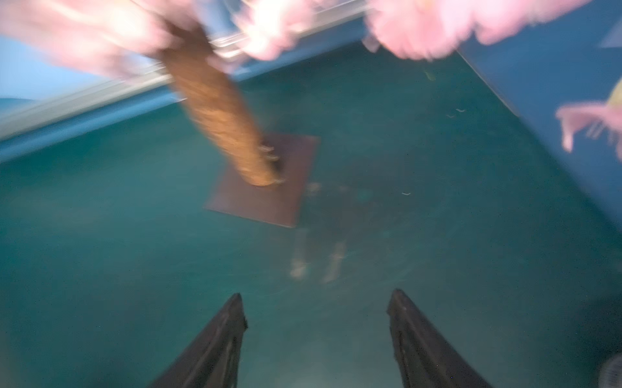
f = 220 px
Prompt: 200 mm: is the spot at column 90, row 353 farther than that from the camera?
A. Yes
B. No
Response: A.

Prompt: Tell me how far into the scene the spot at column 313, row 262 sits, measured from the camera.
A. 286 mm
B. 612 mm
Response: A.

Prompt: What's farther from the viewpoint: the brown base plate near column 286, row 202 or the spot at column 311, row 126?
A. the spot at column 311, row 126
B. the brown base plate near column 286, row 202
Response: A.

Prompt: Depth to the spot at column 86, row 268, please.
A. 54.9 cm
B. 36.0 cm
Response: B.

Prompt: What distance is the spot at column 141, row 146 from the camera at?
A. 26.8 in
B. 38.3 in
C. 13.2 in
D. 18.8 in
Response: D.

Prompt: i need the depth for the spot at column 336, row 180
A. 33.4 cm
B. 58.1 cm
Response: A.

